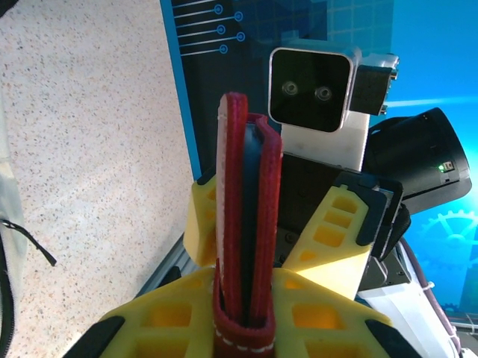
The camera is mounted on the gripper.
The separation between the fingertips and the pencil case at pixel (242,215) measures 1.6 inches.
